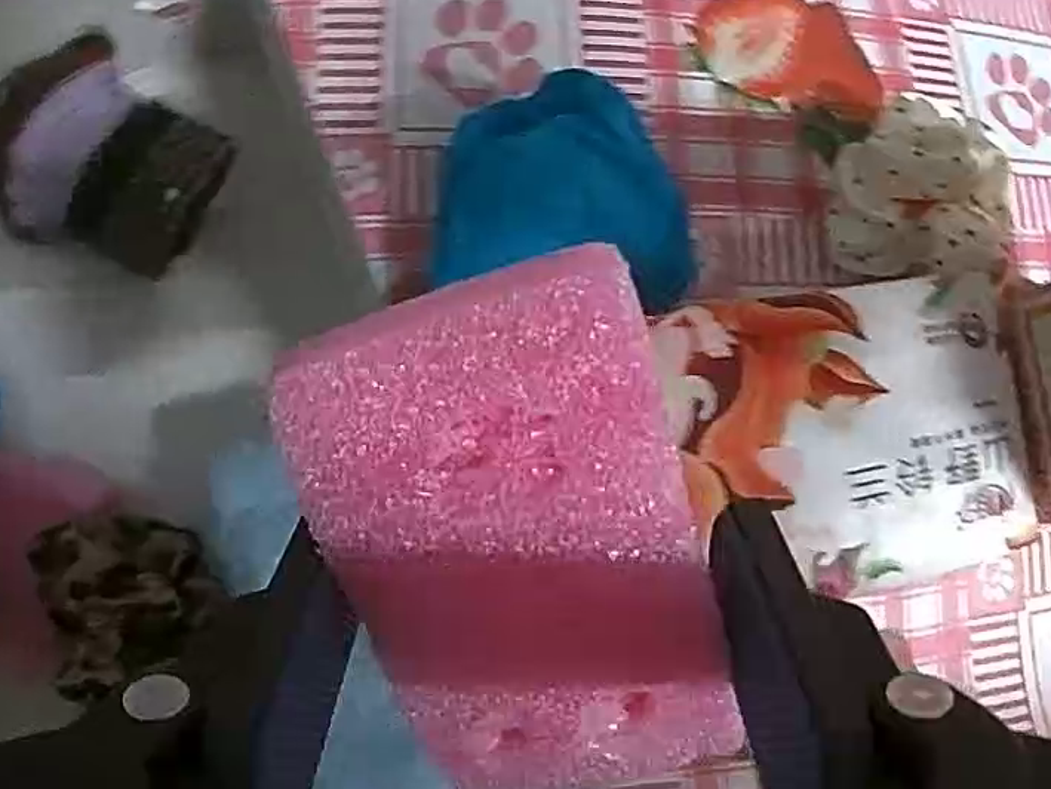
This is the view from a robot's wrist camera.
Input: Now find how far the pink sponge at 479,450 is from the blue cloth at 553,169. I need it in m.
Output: 0.178 metres
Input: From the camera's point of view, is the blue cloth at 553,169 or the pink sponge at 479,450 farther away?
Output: the blue cloth
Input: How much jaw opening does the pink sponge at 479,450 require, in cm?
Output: 4.1 centimetres
